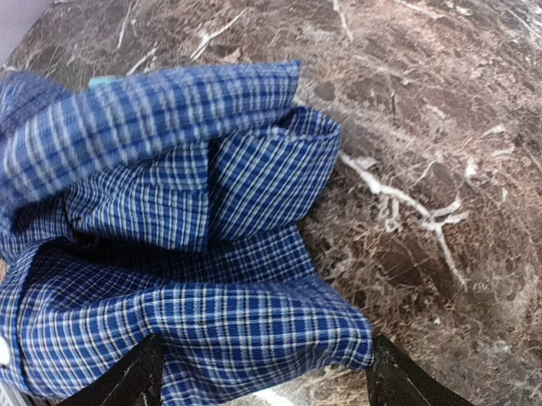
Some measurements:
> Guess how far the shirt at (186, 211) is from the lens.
Looking through the camera, the shirt at (186, 211) is about 12.5 centimetres away.
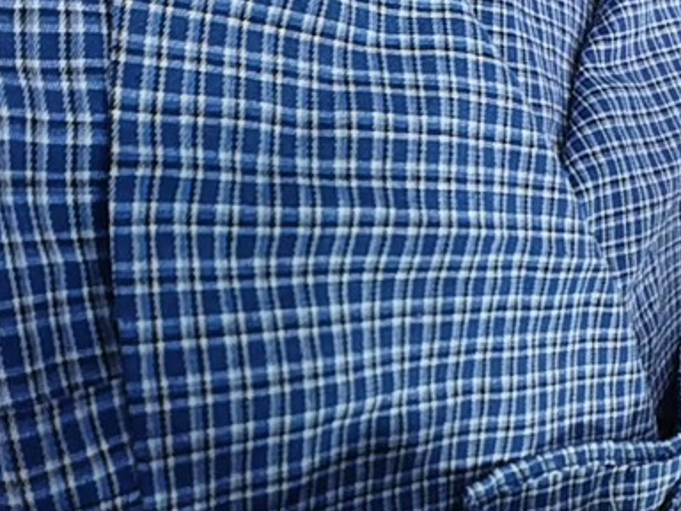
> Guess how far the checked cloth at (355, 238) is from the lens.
Looking through the camera, the checked cloth at (355, 238) is about 11.2 centimetres away.
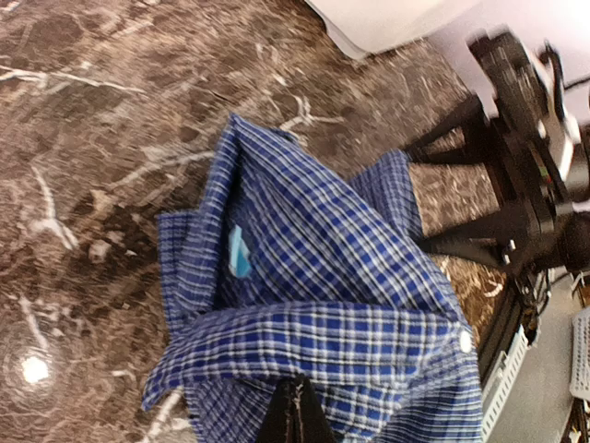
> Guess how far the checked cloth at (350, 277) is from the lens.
Looking through the camera, the checked cloth at (350, 277) is about 11.8 centimetres away.
